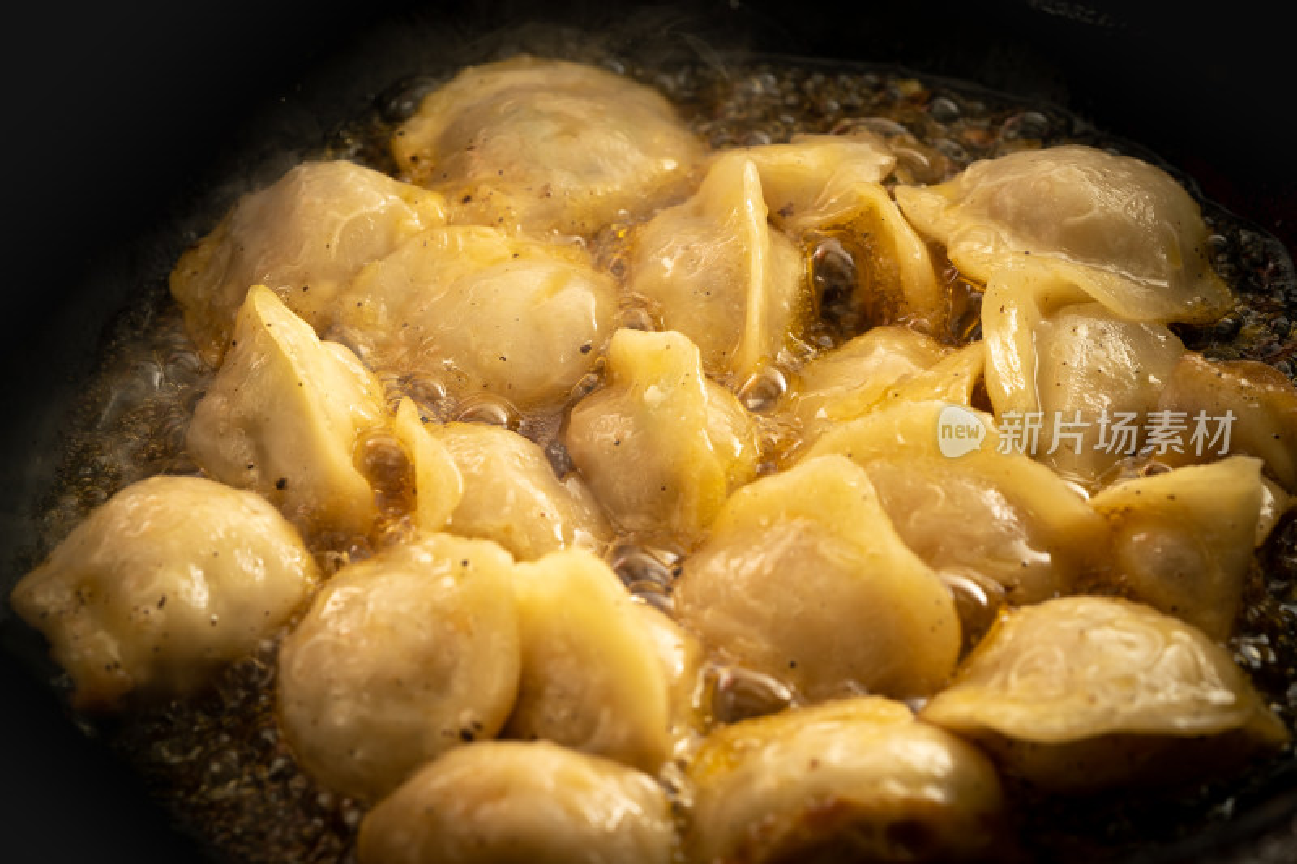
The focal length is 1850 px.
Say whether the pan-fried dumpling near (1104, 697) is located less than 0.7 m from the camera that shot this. Yep
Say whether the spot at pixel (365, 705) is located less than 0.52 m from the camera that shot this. Yep
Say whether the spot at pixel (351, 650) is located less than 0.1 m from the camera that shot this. Nope
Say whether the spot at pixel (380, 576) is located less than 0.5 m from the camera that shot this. Yep
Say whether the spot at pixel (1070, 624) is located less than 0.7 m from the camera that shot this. Yep
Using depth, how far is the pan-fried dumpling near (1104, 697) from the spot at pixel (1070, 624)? 1.8 cm or so.
